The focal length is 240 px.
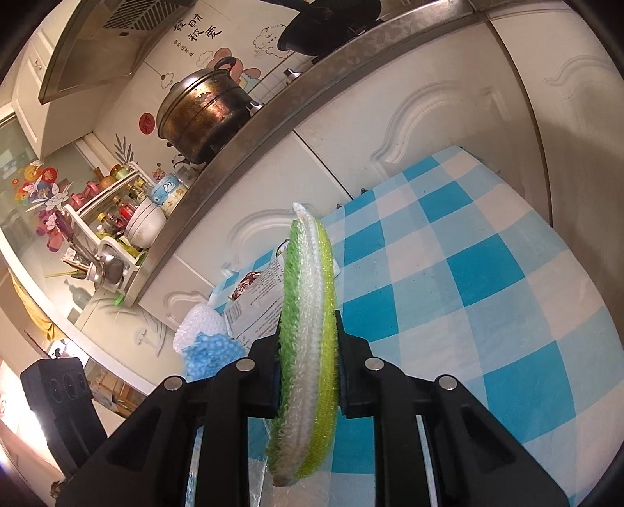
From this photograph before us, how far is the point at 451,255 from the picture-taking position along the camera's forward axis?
0.192 m

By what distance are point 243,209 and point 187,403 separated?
41.8 cm

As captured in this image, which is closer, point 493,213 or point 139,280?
point 493,213

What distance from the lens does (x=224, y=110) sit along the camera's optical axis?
478mm

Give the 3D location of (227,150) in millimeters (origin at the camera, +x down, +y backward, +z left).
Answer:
(-174, -342, 139)

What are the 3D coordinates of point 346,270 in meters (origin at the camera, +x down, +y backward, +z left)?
(0.014, -0.283, -0.039)

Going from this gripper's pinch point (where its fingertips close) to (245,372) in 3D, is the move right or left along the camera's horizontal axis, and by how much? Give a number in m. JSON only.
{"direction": "left", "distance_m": 0.024}

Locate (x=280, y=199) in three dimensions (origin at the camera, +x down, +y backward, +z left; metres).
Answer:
(-0.107, -0.425, 0.059)

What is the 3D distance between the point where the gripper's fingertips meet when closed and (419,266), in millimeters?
132

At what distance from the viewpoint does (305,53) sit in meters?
0.451

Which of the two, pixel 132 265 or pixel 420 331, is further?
pixel 132 265

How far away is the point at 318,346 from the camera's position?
0.265ft

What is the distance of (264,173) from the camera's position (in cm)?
39.4

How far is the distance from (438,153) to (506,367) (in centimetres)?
32.2

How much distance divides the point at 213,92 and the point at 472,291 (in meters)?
0.642

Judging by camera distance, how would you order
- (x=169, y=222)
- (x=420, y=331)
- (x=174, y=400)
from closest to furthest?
(x=174, y=400) < (x=420, y=331) < (x=169, y=222)

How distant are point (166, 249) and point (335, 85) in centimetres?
49.7

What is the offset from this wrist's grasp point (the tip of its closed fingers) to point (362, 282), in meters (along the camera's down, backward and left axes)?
(-0.011, -0.121, -0.050)

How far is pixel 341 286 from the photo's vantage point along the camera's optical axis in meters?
0.269

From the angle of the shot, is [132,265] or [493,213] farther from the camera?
[132,265]

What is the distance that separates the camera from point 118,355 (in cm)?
62.0

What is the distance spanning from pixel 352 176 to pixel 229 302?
338 mm

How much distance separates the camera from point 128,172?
740mm

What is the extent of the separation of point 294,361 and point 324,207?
375 mm

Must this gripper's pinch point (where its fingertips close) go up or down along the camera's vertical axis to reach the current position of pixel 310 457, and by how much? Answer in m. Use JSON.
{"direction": "down", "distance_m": 0.033}

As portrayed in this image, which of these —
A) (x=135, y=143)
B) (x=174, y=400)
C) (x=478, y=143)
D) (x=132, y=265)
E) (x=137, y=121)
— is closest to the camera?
(x=174, y=400)

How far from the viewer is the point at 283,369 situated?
7.8cm
